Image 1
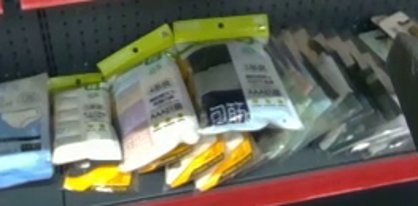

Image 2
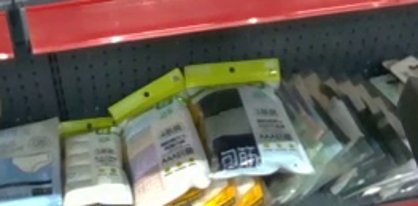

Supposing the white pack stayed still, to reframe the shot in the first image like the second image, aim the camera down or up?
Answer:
up
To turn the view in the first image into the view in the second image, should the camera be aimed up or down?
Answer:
up
